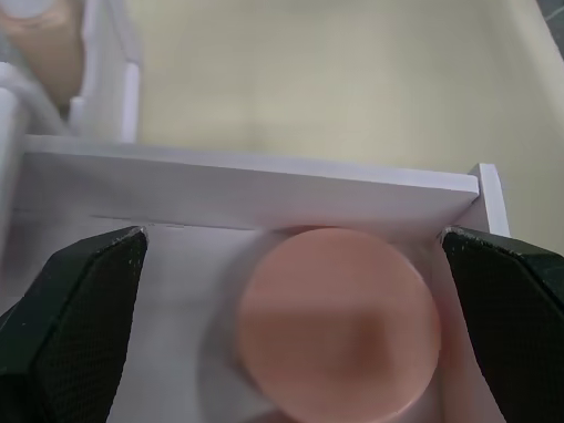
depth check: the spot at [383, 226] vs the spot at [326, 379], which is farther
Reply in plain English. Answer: The spot at [383, 226], it's more distant.
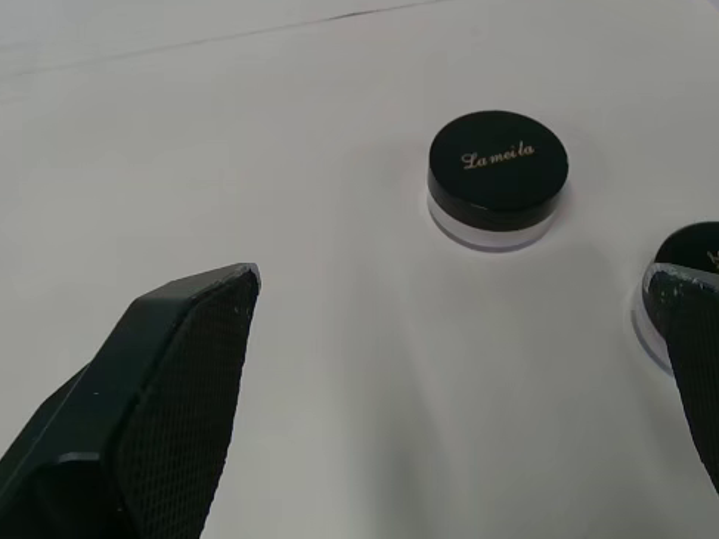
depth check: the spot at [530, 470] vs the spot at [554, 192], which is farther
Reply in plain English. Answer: The spot at [554, 192], it's more distant.
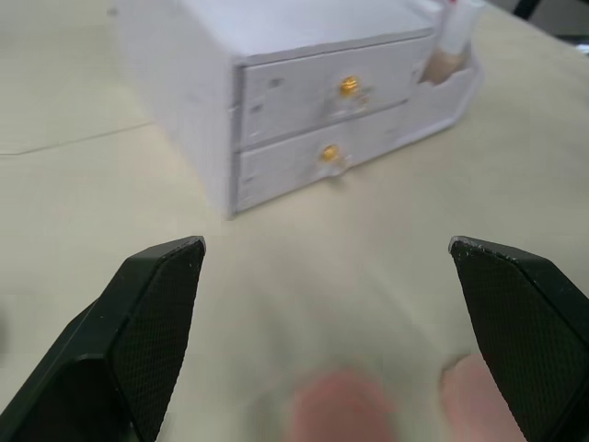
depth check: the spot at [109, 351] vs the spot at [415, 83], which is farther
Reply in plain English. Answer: The spot at [415, 83], it's more distant.
